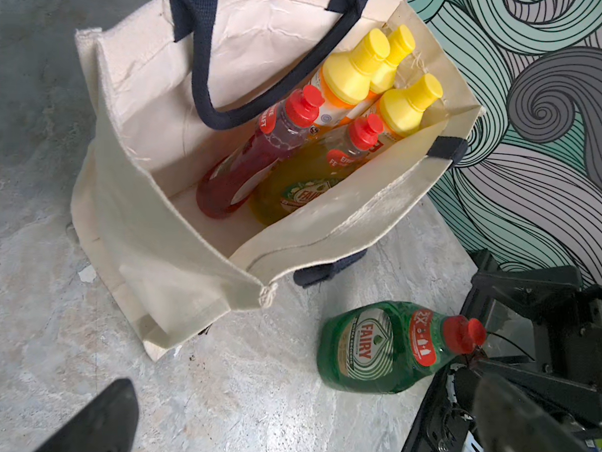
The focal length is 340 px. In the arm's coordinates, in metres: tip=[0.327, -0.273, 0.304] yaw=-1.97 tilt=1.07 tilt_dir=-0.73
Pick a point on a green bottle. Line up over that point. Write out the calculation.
Green bottle: pixel (383, 350)
Where the gripper would land: (141, 396)
Error right in the image: about 0.215 m
Error up in the image: about 0.039 m
Image right, in the arm's axes = (cos(yaw), sin(yaw)) = (cos(-1.97), sin(-1.97)) = (-0.389, -0.921)
Image up, in the arm's axes = (-sin(yaw), cos(yaw)) = (0.921, -0.389)
Move = error right * image right + error up * image up = 0.215 * (-0.389, -0.921) + 0.039 * (0.921, -0.389) = (-0.048, -0.213) m
New position = tip + move = (0.327, -0.273) + (-0.048, -0.213) = (0.279, -0.486) m
Length of the move = sqrt((-0.048)^2 + (-0.213)^2) = 0.218 m
Lined up to begin with (within 0.02 m)? 0.218 >= 0.02, so no
